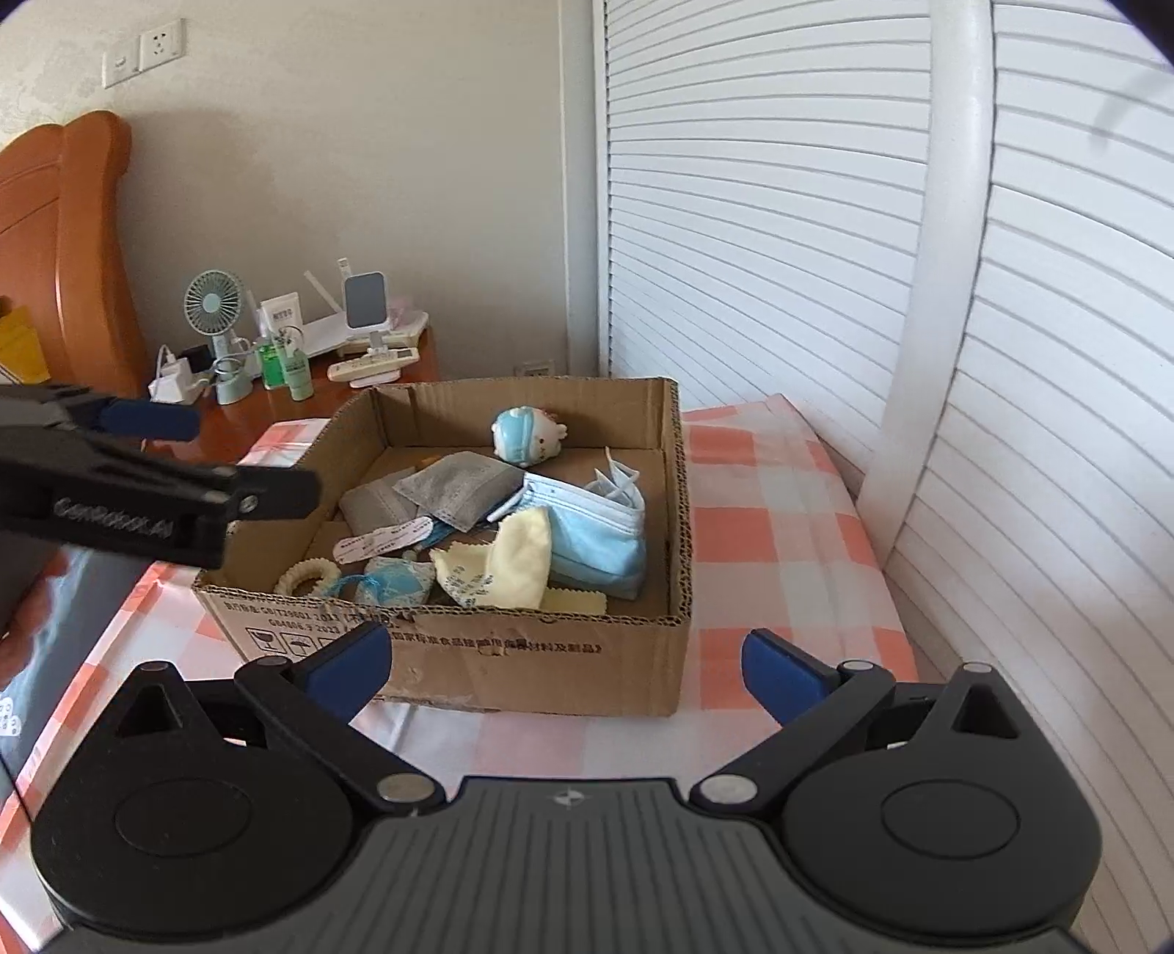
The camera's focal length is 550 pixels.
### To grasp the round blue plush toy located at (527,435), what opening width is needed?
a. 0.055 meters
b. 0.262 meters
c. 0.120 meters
a.

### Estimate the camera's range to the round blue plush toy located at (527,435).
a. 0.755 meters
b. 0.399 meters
b.

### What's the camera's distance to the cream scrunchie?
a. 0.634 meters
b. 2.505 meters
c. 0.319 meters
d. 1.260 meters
c.

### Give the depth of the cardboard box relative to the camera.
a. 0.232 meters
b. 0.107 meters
a.

